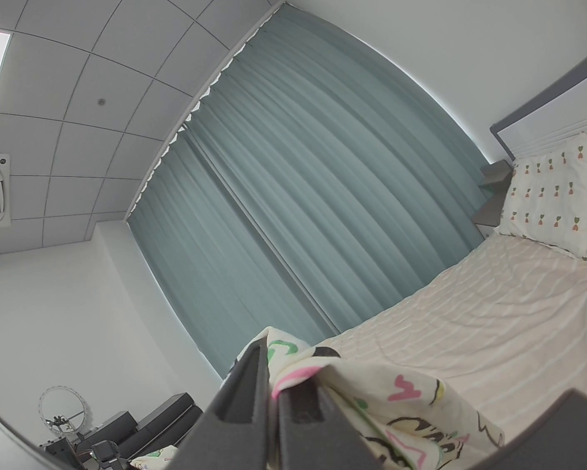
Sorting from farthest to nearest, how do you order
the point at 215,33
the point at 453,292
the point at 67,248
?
the point at 67,248 > the point at 215,33 > the point at 453,292

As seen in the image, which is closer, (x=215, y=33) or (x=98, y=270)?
(x=215, y=33)

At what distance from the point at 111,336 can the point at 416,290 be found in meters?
3.12

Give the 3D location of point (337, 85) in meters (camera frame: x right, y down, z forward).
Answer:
(0.367, -1.134, 1.448)

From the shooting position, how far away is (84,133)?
4.054 feet

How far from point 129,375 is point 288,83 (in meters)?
3.39

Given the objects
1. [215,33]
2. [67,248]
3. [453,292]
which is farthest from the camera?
[67,248]

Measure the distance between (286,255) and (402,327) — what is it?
104.7cm

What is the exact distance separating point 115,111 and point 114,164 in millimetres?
647

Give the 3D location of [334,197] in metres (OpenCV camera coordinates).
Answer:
(0.310, -0.281, 1.610)

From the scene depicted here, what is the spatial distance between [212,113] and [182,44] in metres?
0.72

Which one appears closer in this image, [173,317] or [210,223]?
[210,223]

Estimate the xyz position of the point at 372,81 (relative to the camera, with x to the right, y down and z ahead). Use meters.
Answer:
(0.618, -1.127, 1.361)

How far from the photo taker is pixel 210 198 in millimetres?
1989

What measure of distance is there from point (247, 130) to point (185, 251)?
56.83 inches

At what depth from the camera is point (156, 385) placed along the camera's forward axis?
6.254ft

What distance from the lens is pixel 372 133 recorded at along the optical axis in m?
1.44

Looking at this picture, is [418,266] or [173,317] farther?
[173,317]

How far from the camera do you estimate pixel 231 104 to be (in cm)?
178.0

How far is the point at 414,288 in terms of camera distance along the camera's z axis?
4.882 feet

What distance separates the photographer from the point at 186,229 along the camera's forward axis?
7.072 ft

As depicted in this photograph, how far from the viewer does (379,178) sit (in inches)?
58.23

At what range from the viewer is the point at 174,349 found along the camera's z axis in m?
2.08
